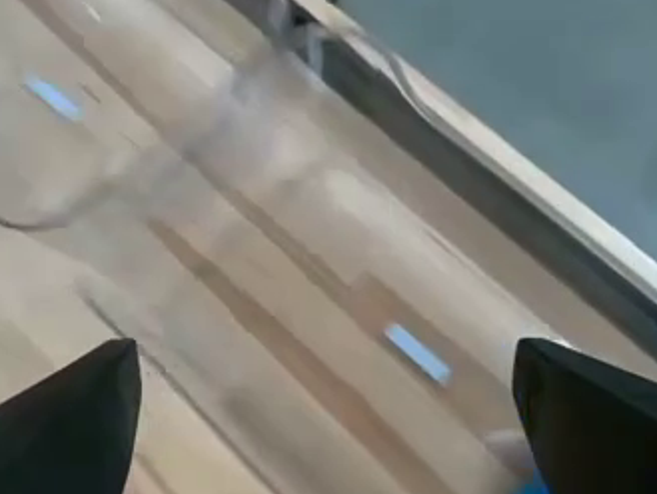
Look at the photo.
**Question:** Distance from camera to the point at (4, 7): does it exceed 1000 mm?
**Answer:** no

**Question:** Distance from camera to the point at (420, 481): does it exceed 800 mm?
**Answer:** no

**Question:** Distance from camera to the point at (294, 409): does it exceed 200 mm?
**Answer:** yes

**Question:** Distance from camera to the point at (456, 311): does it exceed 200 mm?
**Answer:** yes

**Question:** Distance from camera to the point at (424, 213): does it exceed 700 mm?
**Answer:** no

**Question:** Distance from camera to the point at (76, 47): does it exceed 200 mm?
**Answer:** yes

